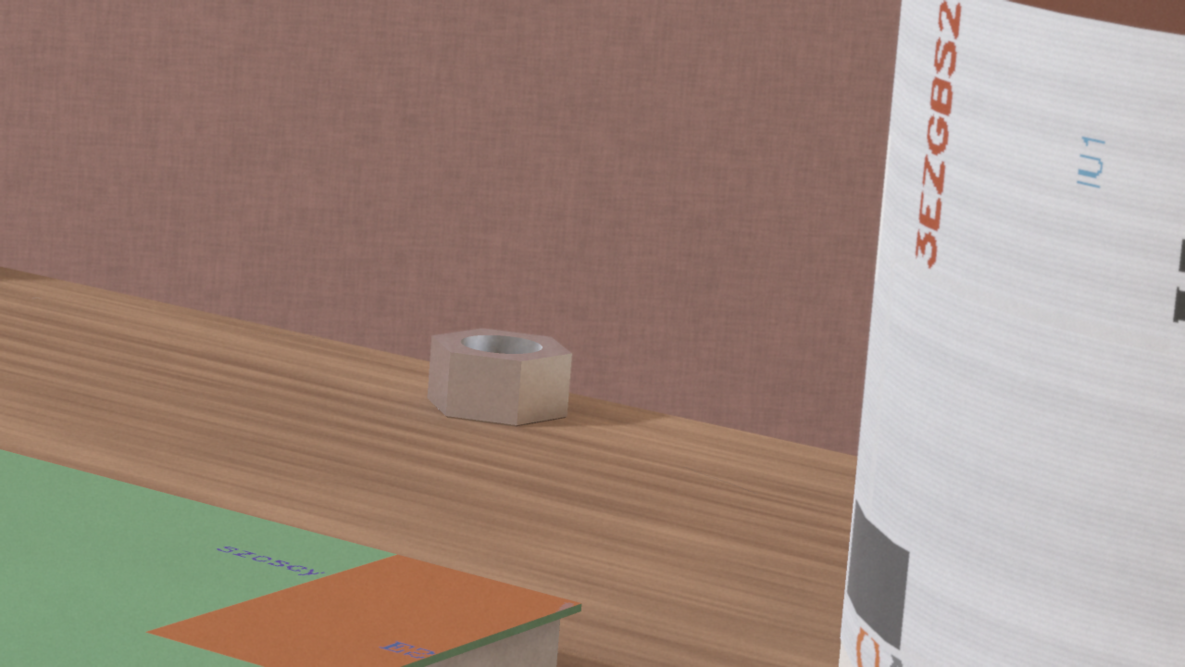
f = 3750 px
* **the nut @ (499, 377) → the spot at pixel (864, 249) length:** 2.26 m
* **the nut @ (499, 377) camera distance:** 0.56 m
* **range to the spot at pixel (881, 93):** 2.79 m
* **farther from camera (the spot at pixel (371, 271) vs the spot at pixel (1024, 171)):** The spot at pixel (371, 271)
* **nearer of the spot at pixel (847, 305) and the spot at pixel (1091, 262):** The spot at pixel (1091, 262)
